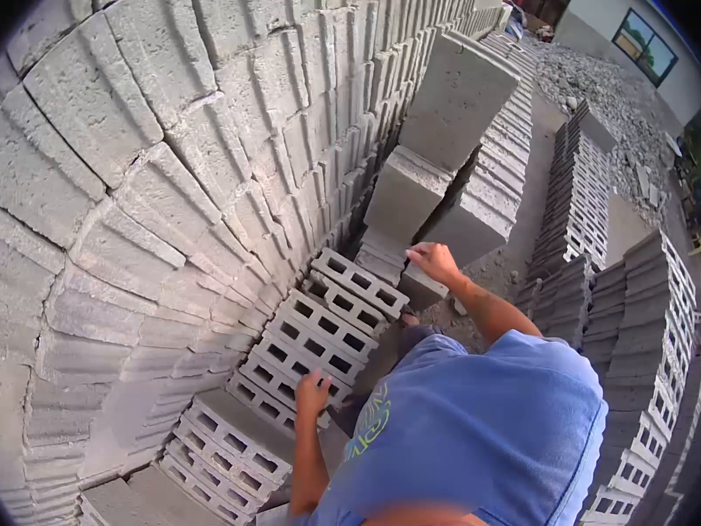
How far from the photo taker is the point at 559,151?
1.70m

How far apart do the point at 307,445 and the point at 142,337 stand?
39.7 centimetres

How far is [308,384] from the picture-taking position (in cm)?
57.2

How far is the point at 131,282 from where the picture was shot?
30.0 cm

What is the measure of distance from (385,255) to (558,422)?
0.98m

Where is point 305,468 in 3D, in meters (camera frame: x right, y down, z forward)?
(-0.091, 0.415, 0.423)

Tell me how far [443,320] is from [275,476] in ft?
3.54

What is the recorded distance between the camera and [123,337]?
33.0 cm

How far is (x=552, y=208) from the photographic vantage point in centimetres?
141.9

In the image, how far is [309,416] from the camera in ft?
1.64

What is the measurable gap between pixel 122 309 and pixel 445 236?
2.834ft

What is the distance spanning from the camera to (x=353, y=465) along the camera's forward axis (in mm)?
219

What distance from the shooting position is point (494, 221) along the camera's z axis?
71.4 cm

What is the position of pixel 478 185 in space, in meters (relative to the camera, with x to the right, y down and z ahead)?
(0.399, -0.246, 0.753)

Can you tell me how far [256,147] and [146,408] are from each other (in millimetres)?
686

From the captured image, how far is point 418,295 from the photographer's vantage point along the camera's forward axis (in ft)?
4.38

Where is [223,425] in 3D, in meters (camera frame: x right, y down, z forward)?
(-0.403, 0.507, 0.666)

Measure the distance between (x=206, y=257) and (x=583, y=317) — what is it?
3.978ft
